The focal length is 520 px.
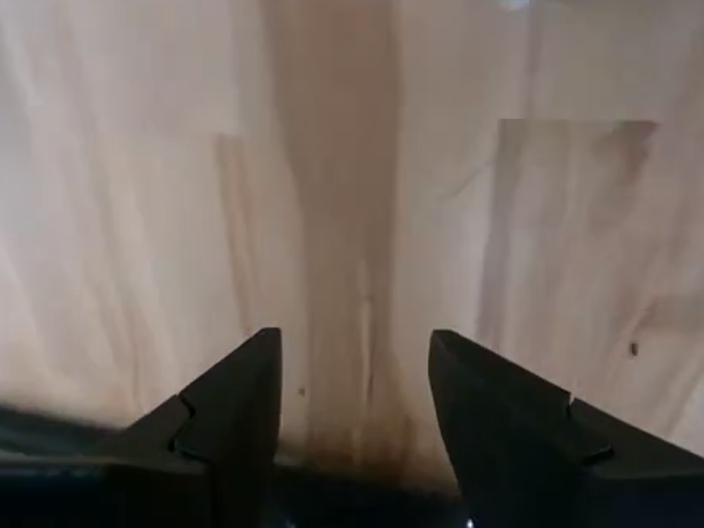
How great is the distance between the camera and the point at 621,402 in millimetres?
210

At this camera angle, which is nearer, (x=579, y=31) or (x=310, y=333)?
(x=579, y=31)

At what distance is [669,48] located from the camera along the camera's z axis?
0.154 metres

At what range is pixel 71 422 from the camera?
0.971ft

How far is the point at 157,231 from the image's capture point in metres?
0.219

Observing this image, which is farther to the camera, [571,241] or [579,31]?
[571,241]

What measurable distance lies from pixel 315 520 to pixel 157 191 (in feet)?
0.573

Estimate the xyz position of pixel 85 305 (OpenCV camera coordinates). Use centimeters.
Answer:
(-13.3, 2.1, 24.8)

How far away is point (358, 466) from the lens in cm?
25.9

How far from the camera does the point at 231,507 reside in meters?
0.067

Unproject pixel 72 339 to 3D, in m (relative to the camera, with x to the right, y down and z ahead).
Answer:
(-0.147, 0.040, 0.261)

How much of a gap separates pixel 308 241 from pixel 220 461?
5.86 inches

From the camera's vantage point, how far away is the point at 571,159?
17.2cm

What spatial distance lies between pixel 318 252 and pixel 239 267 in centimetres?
3.6

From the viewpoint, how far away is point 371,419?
243 mm

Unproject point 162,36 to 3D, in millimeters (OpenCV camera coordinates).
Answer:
(-67, -81, 180)

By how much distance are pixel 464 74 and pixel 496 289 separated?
78 mm

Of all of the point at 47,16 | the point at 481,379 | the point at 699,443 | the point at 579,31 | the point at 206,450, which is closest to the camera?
the point at 206,450

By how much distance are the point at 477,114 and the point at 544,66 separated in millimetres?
23

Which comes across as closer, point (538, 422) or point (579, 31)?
point (538, 422)

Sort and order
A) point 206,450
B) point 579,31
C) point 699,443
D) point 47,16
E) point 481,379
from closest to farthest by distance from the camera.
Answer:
point 206,450
point 481,379
point 579,31
point 47,16
point 699,443

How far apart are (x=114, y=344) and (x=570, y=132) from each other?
8.82 inches

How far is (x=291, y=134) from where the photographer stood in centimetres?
18.7
